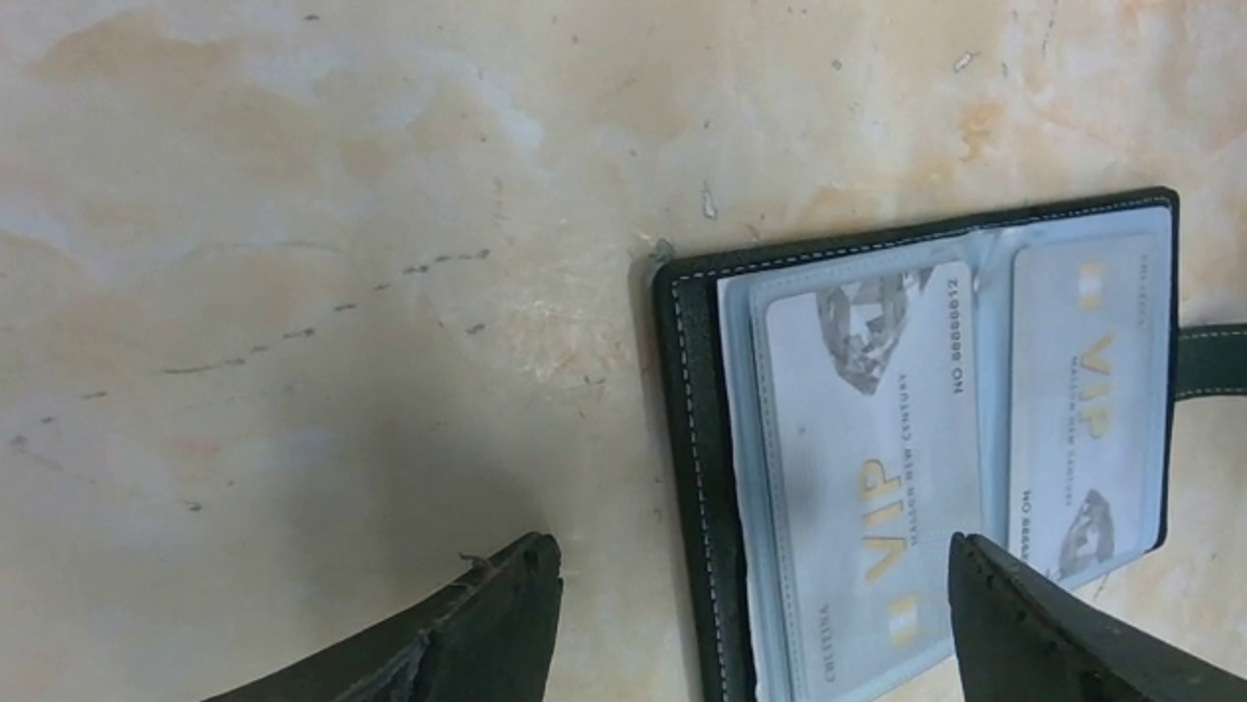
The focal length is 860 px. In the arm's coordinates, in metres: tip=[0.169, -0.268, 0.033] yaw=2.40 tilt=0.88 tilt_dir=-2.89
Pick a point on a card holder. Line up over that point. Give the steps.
Card holder: at (696, 461)
Where the gripper would land: (706, 532)
Offset right in the image ≈ -0.002 m
Offset up in the image ≈ 0.014 m
Image right, in the arm's axes = (cos(yaw), sin(yaw)) = (cos(2.40), sin(2.40)) = (-0.737, 0.675)
Image up, in the arm's axes = (-sin(yaw), cos(yaw)) = (-0.675, -0.737)
Move = offset right × image right + offset up × image up = -0.002 × (-0.737, 0.675) + 0.014 × (-0.675, -0.737) = (-0.008, -0.012) m
New position = tip + move = (0.169, -0.268) + (-0.008, -0.012) = (0.161, -0.280) m
Length of the move = √((-0.008)² + (-0.012)²) = 0.014 m
Already lined up (within 0.02 m)? 0.014 < 0.02, so yes
